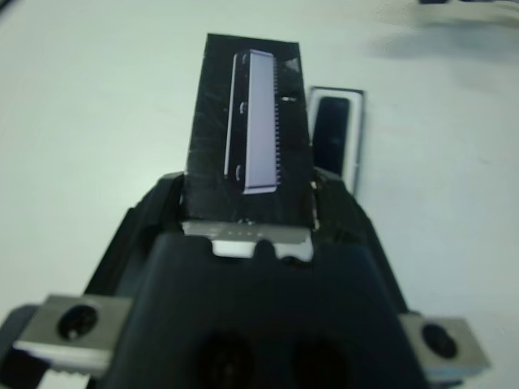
1. I'm curious how wide the black box at (251, 164) is. (in inches) No need to be exact. Format: JSON
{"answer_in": 2}
